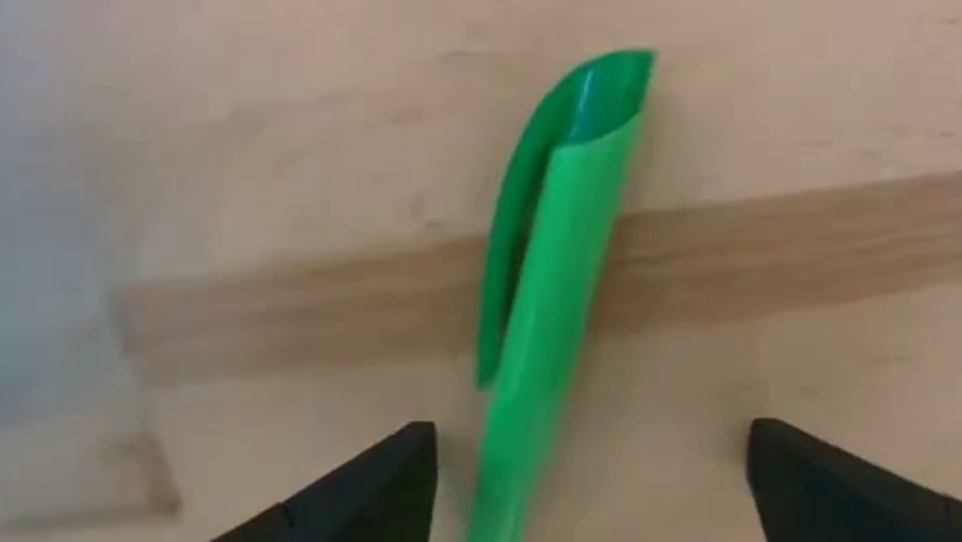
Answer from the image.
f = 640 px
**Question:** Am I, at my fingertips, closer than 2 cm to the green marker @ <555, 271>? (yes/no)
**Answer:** no

